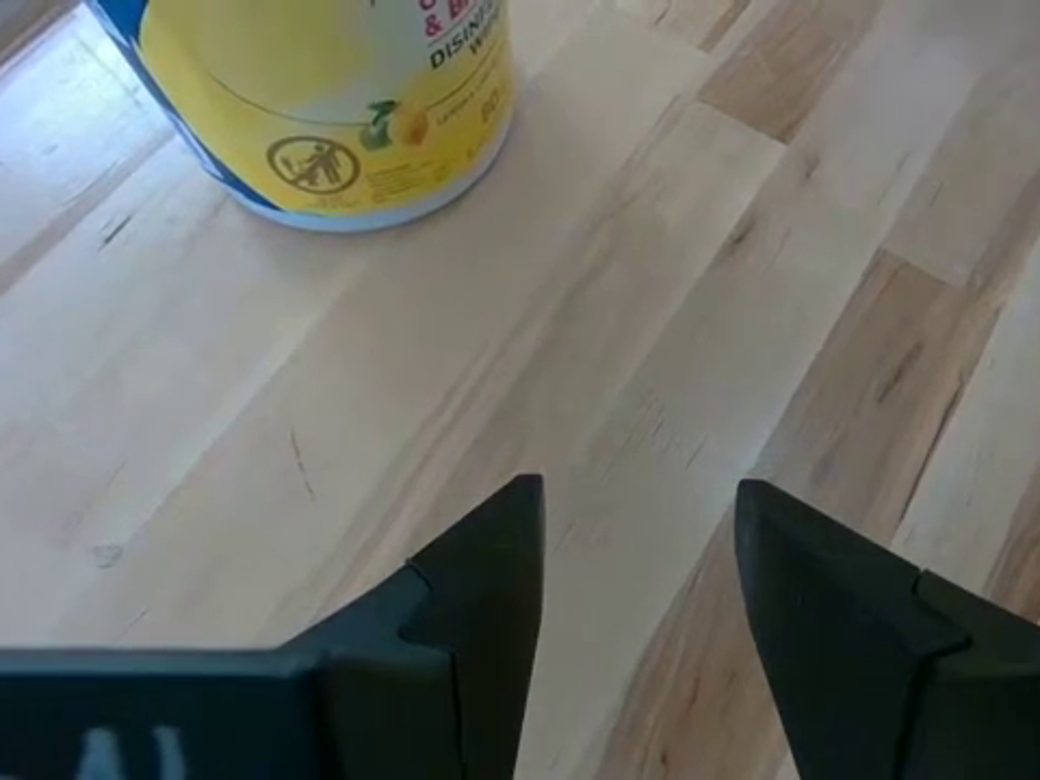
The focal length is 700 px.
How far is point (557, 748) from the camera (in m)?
0.18
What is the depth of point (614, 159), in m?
0.24
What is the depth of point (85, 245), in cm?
22.4
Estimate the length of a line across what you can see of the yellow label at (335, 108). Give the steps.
Actual size ≈ 9.2 cm
Endpoints: (176, 108), (508, 108)
Apparent size = 508 - 176 = 332 px
